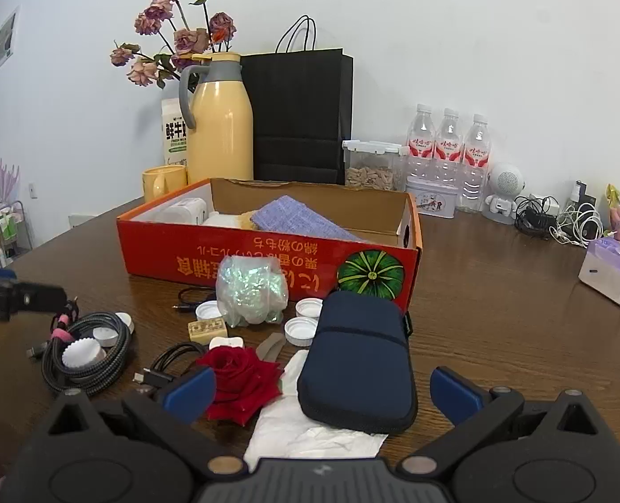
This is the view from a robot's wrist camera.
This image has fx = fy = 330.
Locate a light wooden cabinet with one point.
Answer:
not found
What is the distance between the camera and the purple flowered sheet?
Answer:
no purple flowered sheet in this image
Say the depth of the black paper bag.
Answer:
66.3 centimetres
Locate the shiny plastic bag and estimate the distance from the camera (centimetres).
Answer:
(249, 290), 25.3 centimetres
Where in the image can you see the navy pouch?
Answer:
(356, 356)
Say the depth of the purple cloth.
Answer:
38.5 centimetres
